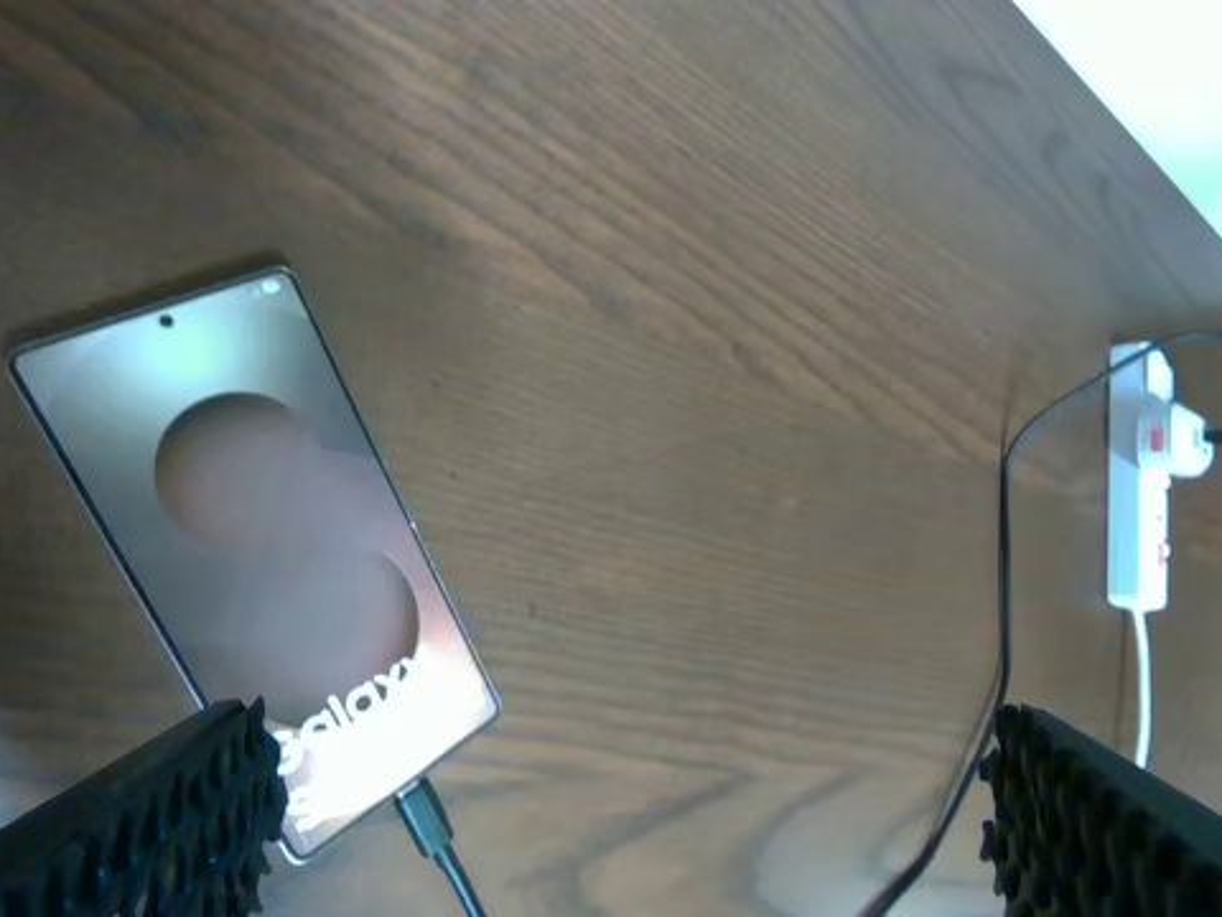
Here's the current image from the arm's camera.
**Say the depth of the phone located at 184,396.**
About 228 millimeters

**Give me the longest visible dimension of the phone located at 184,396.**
About 159 millimeters

